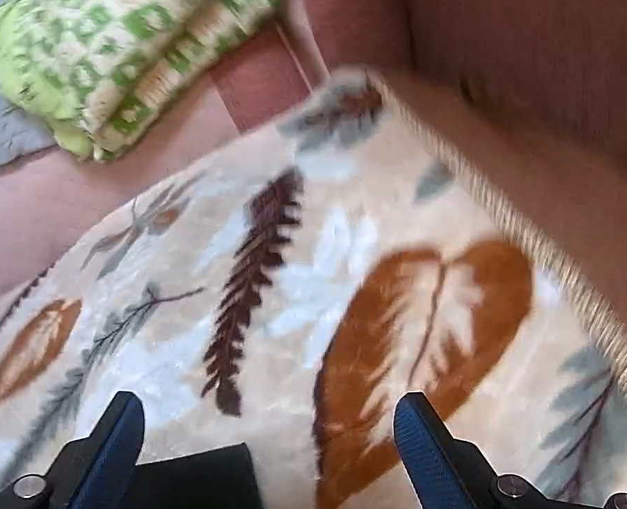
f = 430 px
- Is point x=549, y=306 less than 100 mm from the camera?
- No.
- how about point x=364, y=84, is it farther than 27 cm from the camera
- Yes.
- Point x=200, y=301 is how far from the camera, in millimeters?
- 311 mm.
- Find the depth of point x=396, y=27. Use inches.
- 19.9 in.
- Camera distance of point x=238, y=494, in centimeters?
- 18.1 cm.
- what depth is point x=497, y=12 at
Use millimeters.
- 322 mm.
